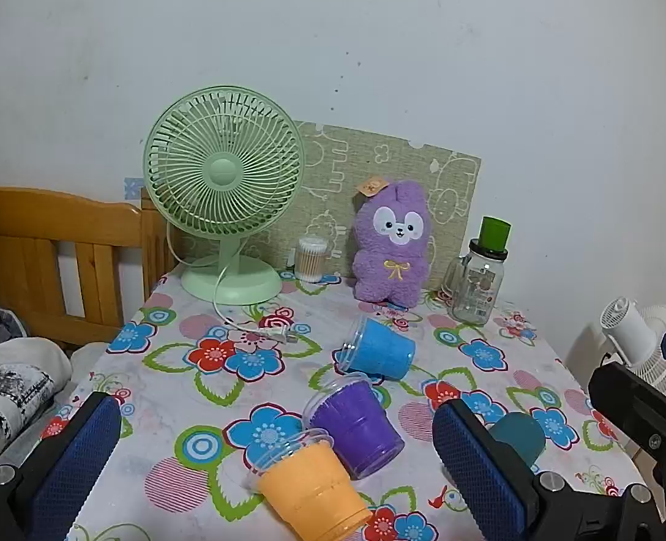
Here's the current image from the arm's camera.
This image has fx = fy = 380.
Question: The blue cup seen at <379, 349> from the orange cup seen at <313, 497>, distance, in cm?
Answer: ~22.7 centimeters

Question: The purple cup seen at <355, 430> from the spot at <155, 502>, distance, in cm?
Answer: ~18.1 centimeters

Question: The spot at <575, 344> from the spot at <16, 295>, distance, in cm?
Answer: ~146.2 centimeters

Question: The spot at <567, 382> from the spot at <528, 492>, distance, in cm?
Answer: ~58.1 centimeters

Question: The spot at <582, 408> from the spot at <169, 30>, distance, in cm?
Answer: ~93.8 centimeters

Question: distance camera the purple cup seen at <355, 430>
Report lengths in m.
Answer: ~0.302 meters

